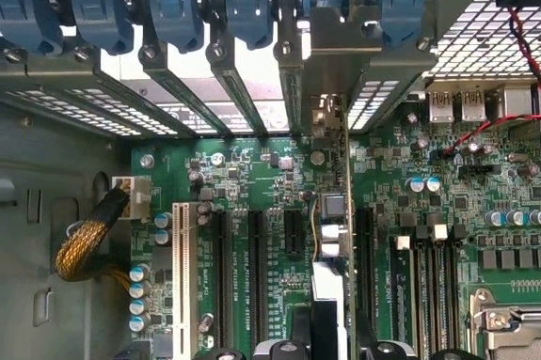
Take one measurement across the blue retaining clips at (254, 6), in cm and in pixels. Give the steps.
True size ≈ 1.1 cm
Edge pixels: (227, 9), (270, 5)
Size in pixels = √((270 − 227)² + (9 − 5)²) = 43 px
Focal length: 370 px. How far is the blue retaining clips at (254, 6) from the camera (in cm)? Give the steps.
Distance from the camera = focal length × true size ÷ size in pixels = 370 × 1.1 ÷ 43 = 9.5 cm
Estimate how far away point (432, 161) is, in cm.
21.7
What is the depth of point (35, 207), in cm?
15.2
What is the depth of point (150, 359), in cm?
20.7
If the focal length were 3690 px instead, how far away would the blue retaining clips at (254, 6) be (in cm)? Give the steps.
Distance from the camera = focal length × true size ÷ size in pixels = 3690 × 1.1 ÷ 43 = 94.4 cm
